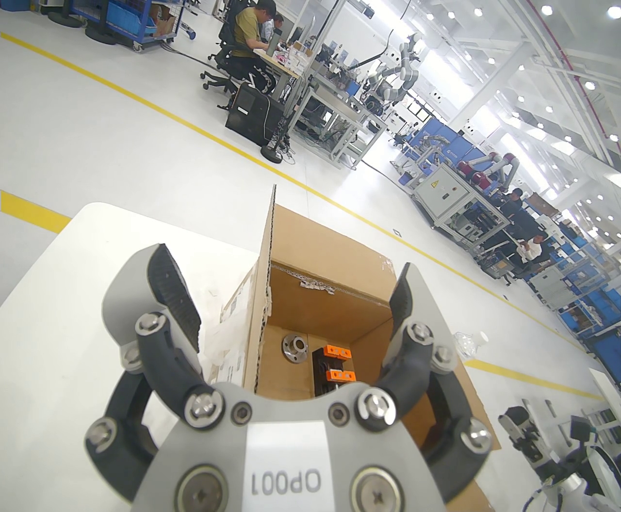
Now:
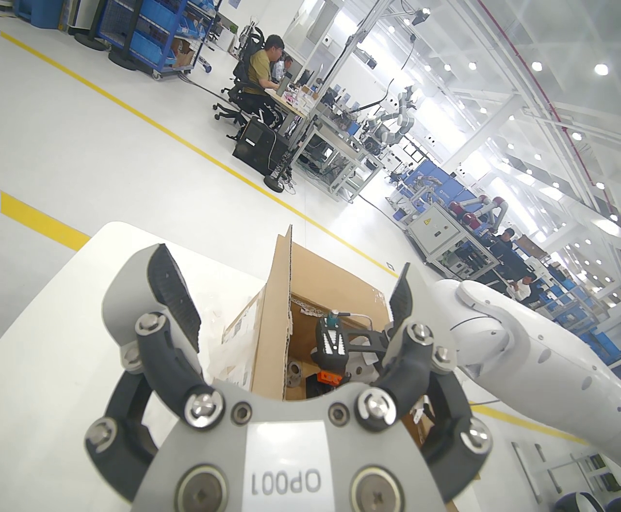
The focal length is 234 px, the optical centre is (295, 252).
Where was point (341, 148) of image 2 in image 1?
[340, 110]
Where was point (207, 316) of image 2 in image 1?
[202, 296]
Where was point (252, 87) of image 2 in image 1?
[239, 49]
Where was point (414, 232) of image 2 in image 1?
[420, 196]
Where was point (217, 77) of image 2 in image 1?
[202, 43]
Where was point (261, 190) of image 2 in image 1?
[258, 162]
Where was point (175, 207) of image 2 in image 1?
[170, 186]
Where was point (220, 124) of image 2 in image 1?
[210, 94]
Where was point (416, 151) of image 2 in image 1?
[421, 109]
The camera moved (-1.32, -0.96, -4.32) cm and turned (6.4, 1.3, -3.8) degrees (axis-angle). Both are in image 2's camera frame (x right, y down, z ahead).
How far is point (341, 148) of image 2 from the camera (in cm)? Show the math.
Match in image 1: (340, 110)
Lens distortion: small
Without the rotation = (340, 110) rotated by (-6.4, -1.3, 3.8) degrees = (340, 147)
Disparity in x = 340 − 341 = -1 px, too small to triangulate
Depth by eye ≈ 346.1 cm
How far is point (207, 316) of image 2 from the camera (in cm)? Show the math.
Match in image 1: (202, 296)
Lens distortion: small
Without the rotation = (202, 296) rotated by (-6.4, -1.3, 3.8) degrees = (190, 318)
Disparity in x = 190 − 207 = -17 px
Pixels from centre = 190 − 295 = -105 px
Depth = (focal length × move right − pixels from centre × move ahead) ÷ disparity = (234 × (-1.32) − (-105) × (-4.32)) ÷ (-17) = (-308.88 − 453.6) ÷ (-17) = -762.48 ÷ (-17) = 44.9 cm
